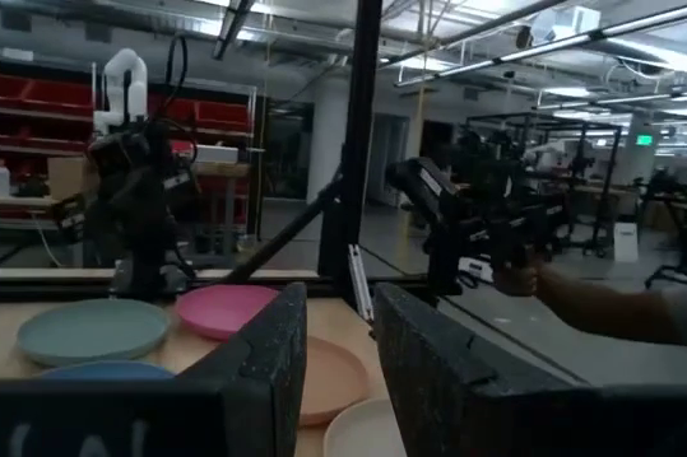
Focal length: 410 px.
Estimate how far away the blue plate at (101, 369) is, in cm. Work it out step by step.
Real span ≈ 13.7 cm
Opposite edges: (47, 371), (168, 371)
Span in pixels = 168 − 47 = 121 px
Depth = focal length × real span ÷ span in pixels = 410 × 13.7 ÷ 121 = 46.4 cm
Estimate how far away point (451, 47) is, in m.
4.60
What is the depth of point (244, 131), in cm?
370.9
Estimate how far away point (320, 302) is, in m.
0.79
